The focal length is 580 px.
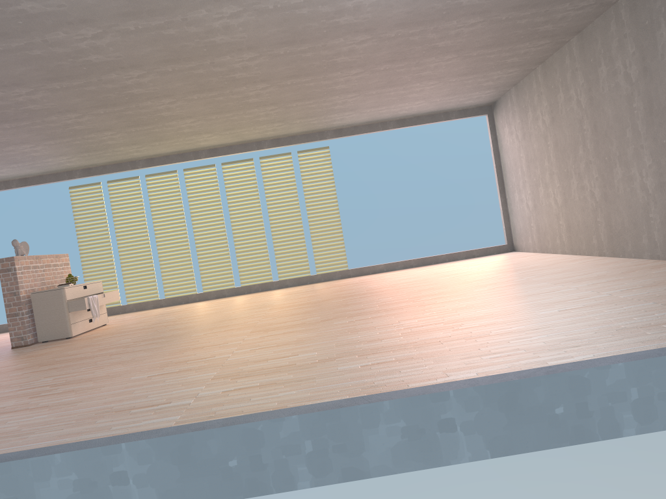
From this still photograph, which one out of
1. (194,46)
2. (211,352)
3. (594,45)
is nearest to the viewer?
(211,352)

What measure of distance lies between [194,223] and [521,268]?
5.38 metres

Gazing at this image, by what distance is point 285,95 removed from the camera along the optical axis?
22.7ft

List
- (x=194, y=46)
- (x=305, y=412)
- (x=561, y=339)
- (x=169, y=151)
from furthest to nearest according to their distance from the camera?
(x=169, y=151) → (x=194, y=46) → (x=561, y=339) → (x=305, y=412)

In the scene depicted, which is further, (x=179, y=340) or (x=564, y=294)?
(x=179, y=340)

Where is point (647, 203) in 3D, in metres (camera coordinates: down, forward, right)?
(-0.44, 5.47, 2.98)

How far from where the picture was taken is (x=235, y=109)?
7.21 m

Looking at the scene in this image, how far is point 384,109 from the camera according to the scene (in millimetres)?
8599

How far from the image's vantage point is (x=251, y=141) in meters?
9.49

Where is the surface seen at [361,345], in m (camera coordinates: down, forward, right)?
(0.59, 3.55, 0.17)

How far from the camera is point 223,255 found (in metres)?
9.60

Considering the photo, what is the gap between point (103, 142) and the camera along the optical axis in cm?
787

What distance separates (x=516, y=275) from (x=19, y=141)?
6093mm

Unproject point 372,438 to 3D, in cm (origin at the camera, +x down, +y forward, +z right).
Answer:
(60, 183, 12)

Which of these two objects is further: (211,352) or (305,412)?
(211,352)

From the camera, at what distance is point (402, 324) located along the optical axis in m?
4.08

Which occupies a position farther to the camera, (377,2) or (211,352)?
(377,2)

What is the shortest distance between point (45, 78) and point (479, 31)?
4.08m

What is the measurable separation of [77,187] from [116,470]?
869cm

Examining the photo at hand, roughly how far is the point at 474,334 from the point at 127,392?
2006mm

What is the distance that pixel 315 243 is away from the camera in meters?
9.63

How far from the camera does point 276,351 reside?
3.79m

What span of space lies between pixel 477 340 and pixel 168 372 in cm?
192
